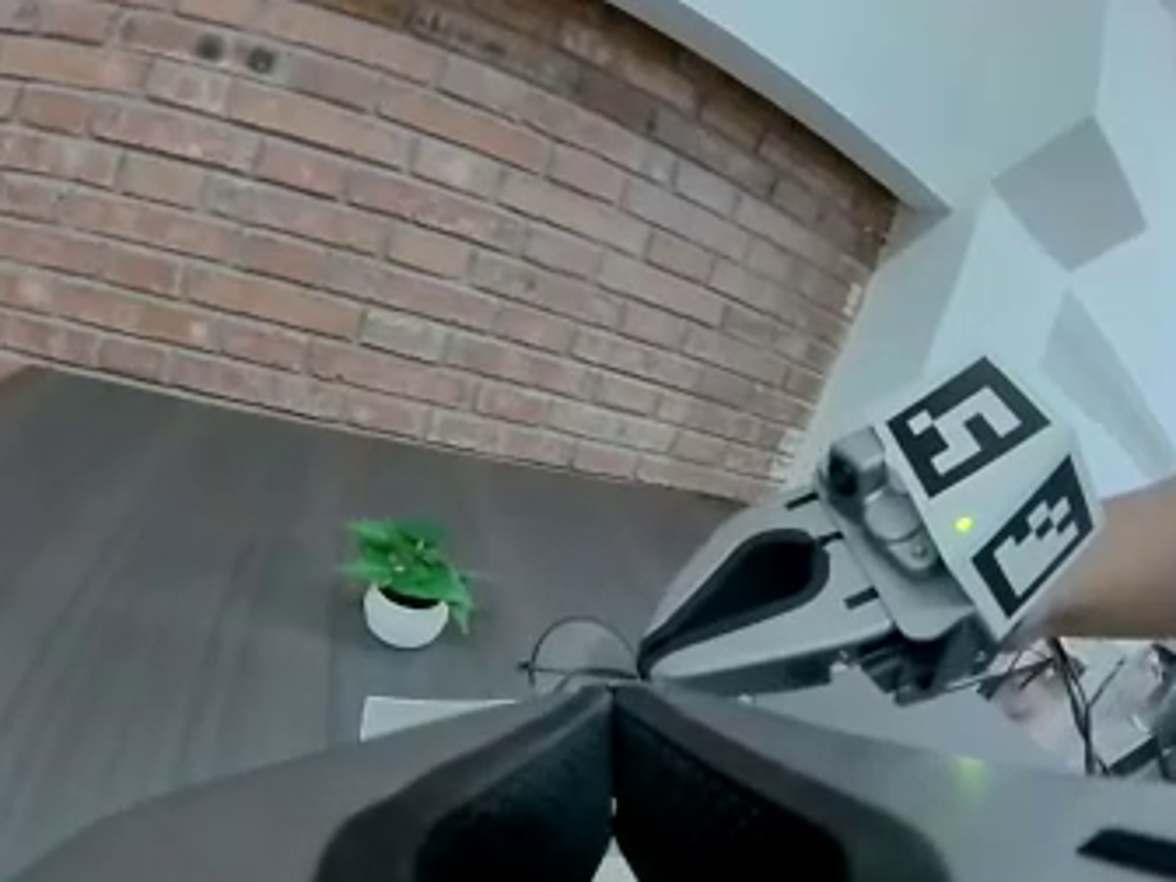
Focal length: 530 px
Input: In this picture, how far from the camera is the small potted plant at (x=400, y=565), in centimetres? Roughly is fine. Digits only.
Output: 37
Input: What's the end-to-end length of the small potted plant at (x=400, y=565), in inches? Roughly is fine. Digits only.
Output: 4
